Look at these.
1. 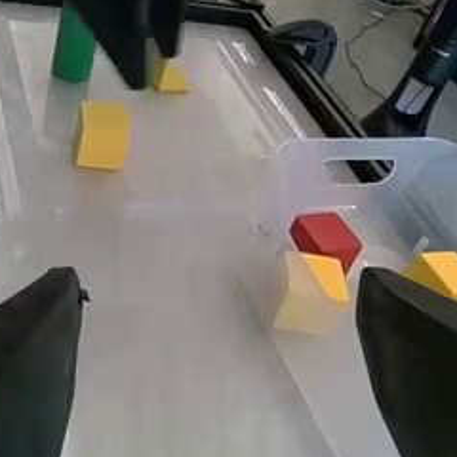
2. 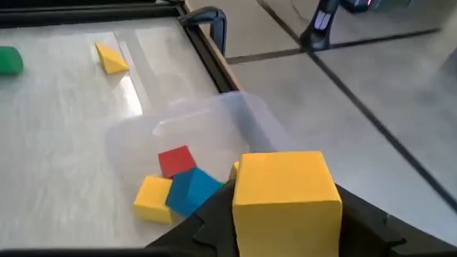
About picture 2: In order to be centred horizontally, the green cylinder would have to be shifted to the right.
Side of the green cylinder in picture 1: left.
